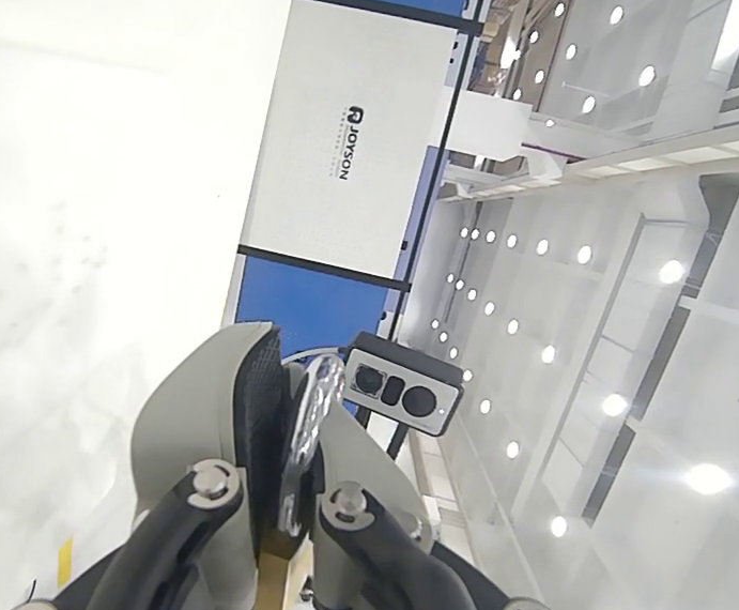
Check the photo: how much farther is the spot at pixel (683, 422) than the spot at pixel (244, 103)?
around 7.46 meters
distance from the spot at pixel (653, 170) to the spot at pixel (244, 103)?
around 11.11 meters
Which of these is closer to the viewer: the spot at pixel (653, 170) or the spot at pixel (304, 55)?
the spot at pixel (304, 55)
Depth reading at the spot at pixel (609, 11)?
around 11.59 meters
For this image, determine the depth of the spot at pixel (566, 403).
around 10.51 meters
camera to the spot at pixel (513, 259) distance pls
around 13.34 meters
